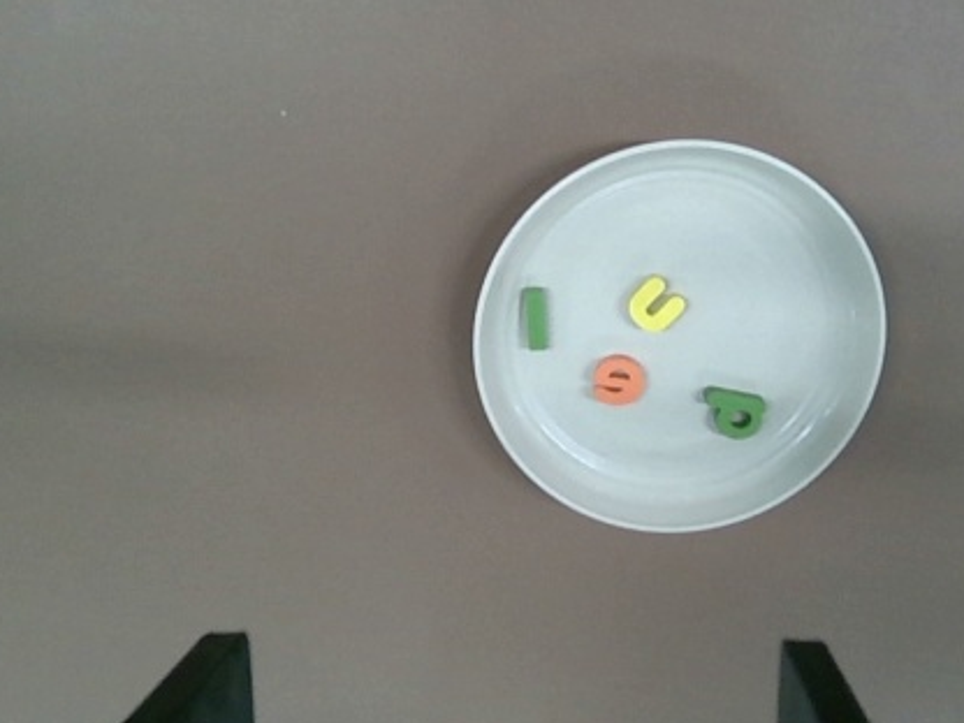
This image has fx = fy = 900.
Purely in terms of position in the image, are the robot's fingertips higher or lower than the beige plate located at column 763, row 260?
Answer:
lower
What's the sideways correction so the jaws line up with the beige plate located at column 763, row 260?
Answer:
right 101 millimetres
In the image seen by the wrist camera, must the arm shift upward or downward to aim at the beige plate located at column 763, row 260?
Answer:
up
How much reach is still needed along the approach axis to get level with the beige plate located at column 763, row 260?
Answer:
282 millimetres
